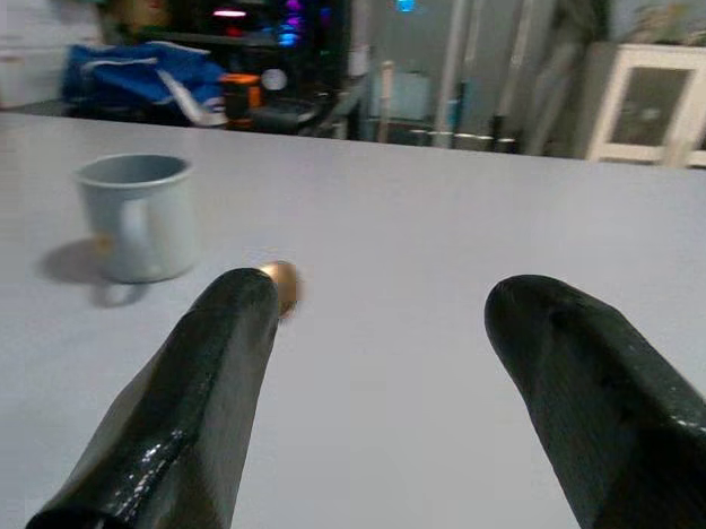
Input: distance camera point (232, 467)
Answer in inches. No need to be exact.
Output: Maybe 3 inches.
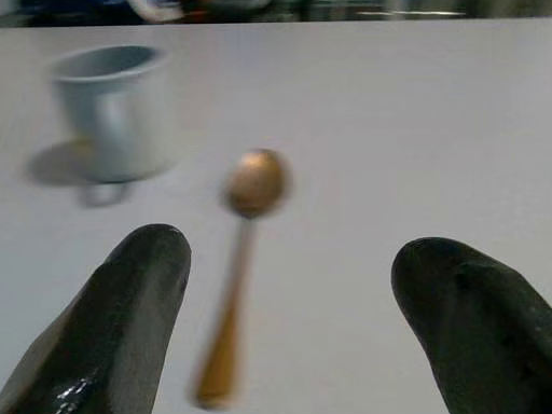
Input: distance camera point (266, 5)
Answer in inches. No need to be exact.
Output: Maybe 33 inches.
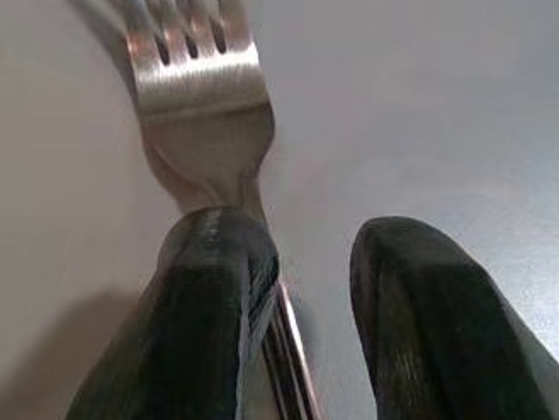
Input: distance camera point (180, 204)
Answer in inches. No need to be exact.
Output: Maybe 5 inches.
